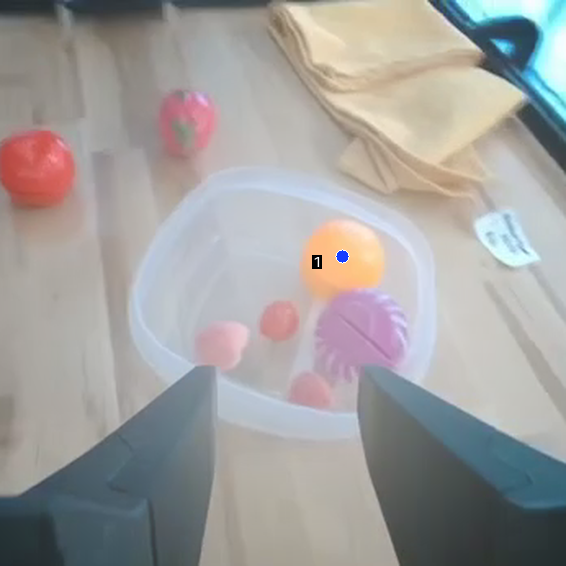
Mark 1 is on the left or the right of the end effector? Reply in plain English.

From what I can see, right.

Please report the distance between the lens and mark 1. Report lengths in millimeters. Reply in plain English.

Maybe 337 mm.

